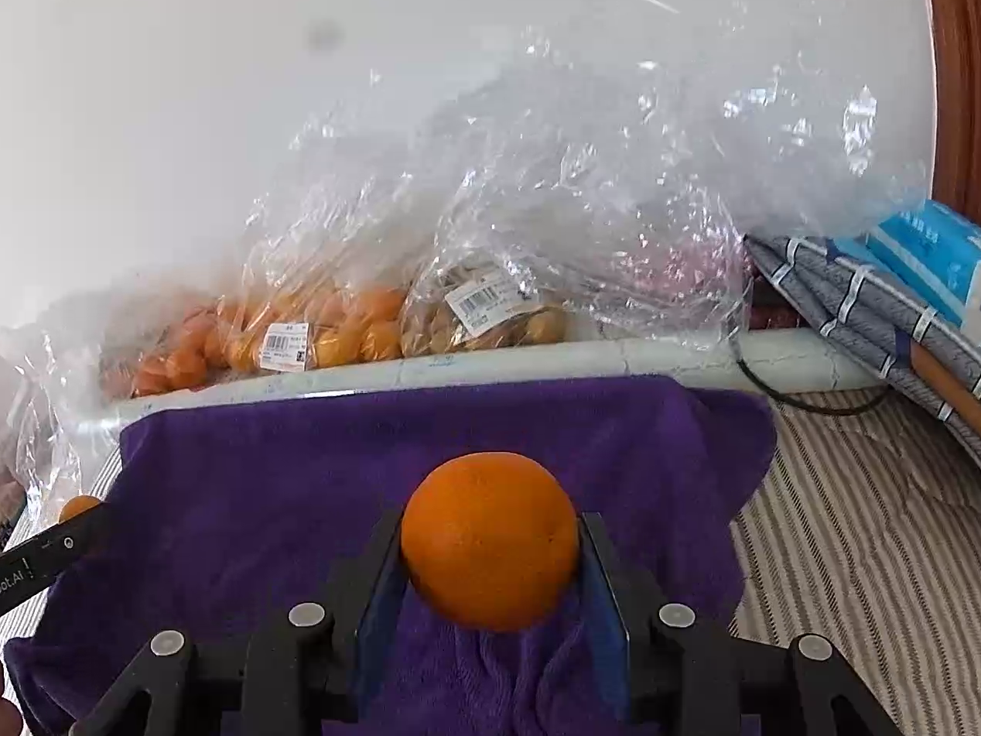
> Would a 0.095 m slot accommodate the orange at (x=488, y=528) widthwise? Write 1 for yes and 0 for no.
1
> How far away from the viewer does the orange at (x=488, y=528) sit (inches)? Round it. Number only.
4
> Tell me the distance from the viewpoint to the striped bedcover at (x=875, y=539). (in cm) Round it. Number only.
16
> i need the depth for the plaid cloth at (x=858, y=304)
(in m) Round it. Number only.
0.19
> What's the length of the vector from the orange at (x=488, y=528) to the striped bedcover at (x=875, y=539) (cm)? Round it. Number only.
19
